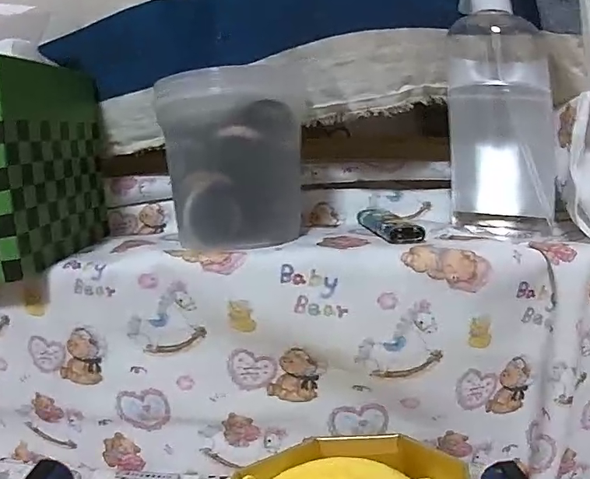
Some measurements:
Q1. depth from camera for the spot at (463, 243)
A1. About 9.9 inches.

Q2. depth from camera for the spot at (58, 298)
A2. About 10.1 inches.

Q3. depth from camera for the spot at (62, 147)
A3. About 11.3 inches.

Q4. depth from camera for the spot at (382, 67)
A4. About 11.1 inches.

